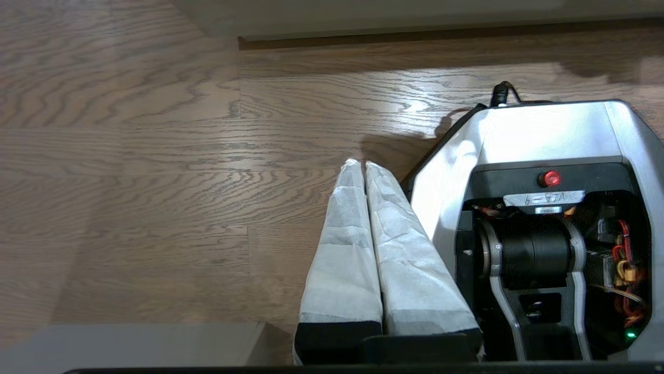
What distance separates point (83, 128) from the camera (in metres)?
0.836

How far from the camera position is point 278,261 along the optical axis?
844mm

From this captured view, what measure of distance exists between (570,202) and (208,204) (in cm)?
76.6

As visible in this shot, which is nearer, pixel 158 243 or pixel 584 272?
pixel 584 272

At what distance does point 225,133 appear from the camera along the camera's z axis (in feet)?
2.718

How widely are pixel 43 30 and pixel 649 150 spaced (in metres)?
1.315

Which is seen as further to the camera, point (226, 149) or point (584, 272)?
point (226, 149)

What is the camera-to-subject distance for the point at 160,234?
33.27 inches

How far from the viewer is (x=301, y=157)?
2.708 ft

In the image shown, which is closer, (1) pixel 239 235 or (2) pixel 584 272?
(2) pixel 584 272

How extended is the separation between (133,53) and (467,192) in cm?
83.9

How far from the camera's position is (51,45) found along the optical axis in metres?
0.828

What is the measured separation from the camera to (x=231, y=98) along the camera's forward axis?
2.698ft

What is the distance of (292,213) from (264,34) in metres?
0.420

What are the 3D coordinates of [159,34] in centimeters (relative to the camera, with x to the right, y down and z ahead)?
(-42.4, -38.8, 81.8)

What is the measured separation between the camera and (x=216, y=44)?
2.672 ft

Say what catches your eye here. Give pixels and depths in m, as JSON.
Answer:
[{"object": "wooden floor", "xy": [156, 156], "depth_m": 0.834}]

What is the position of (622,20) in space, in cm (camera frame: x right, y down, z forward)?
(67.1, -39.7, 76.5)
